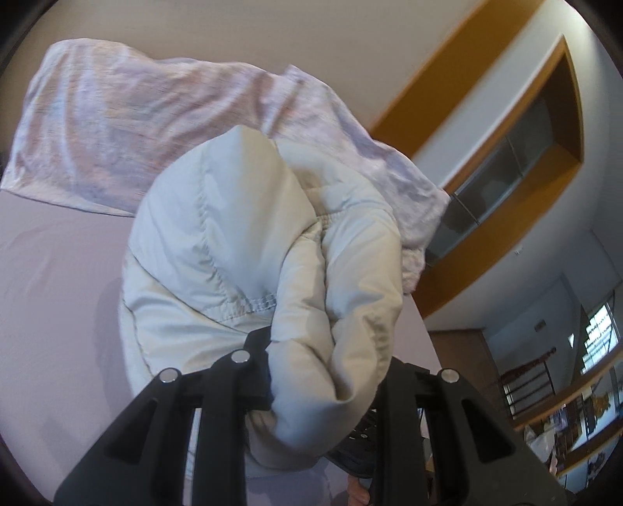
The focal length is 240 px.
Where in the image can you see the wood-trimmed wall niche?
[518, 163]

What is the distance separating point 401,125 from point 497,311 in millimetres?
2867

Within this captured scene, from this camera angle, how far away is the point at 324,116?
423mm

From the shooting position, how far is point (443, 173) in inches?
26.25

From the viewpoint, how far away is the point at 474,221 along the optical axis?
4.467 feet

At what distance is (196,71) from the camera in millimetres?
270

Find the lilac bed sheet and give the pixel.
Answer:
(51, 311)

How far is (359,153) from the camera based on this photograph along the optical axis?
48.3 centimetres

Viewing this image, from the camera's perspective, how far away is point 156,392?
0.181 ft

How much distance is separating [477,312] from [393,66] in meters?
2.409

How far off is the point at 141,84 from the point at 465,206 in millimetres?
1581

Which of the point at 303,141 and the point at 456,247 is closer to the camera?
the point at 303,141

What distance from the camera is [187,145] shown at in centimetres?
33.6

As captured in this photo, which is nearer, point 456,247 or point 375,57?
point 375,57

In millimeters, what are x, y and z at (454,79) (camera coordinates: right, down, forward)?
(377, -463, 423)

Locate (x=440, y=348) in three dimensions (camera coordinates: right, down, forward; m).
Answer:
(1.267, 0.933, 1.980)

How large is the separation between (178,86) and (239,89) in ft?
0.356

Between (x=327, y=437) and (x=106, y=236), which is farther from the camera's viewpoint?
(x=106, y=236)

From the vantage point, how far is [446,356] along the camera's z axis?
6.464 ft
